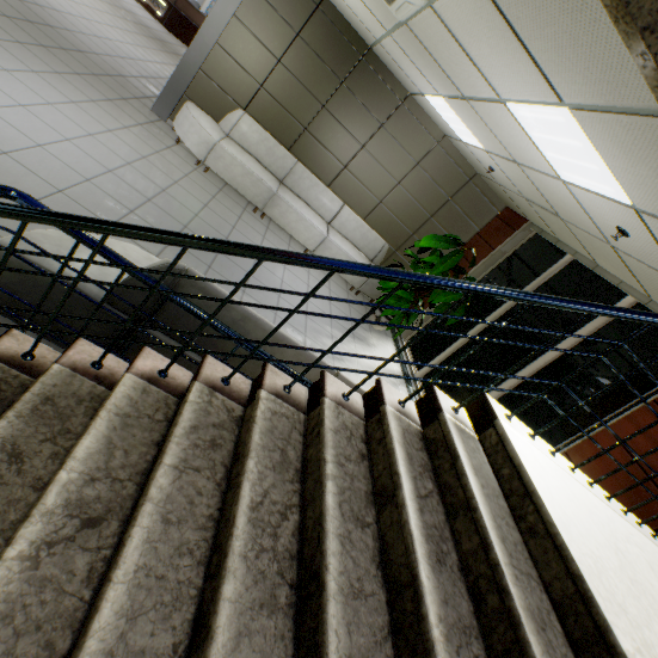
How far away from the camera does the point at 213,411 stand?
1.95 m

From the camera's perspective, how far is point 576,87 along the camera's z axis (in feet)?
6.98

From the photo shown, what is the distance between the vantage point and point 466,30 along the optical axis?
270 centimetres

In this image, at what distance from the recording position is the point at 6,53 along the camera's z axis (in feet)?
14.9

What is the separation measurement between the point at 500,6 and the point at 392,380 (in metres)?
4.93

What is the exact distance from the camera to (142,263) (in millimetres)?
2722

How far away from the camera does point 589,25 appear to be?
5.38 ft

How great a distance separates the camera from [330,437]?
1.88 m

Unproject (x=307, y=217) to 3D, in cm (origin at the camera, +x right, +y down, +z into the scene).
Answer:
(-39, -205, 693)

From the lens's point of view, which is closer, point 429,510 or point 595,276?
point 429,510

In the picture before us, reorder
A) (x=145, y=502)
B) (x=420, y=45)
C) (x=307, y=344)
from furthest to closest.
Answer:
(x=307, y=344), (x=420, y=45), (x=145, y=502)

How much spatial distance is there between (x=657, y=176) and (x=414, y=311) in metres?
1.72

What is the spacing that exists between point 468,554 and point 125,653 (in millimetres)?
1265

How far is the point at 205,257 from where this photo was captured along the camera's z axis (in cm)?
467

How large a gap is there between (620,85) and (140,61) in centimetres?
966

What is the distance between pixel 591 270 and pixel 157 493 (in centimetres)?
616

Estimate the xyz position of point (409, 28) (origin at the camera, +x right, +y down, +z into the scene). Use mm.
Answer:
(821, -3077, 3753)

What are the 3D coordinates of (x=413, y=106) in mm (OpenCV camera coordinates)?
(1538, -4020, 6703)

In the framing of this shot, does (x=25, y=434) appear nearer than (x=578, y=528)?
Yes

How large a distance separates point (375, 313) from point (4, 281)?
18.3ft

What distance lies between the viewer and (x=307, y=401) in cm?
226

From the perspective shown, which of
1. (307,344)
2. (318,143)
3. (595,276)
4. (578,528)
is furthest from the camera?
(318,143)

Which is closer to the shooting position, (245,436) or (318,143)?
(245,436)
